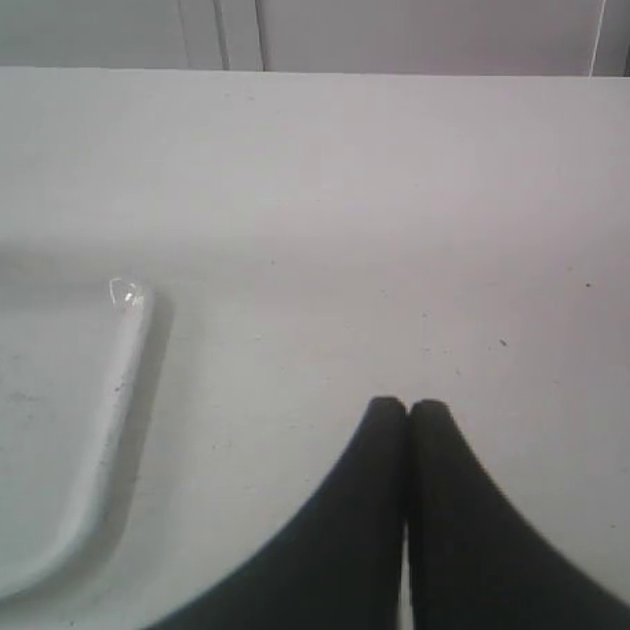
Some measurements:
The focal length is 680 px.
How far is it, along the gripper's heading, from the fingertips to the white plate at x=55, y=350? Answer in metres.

0.23 metres

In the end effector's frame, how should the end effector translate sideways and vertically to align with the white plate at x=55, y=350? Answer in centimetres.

18 centimetres left, 9 centimetres down

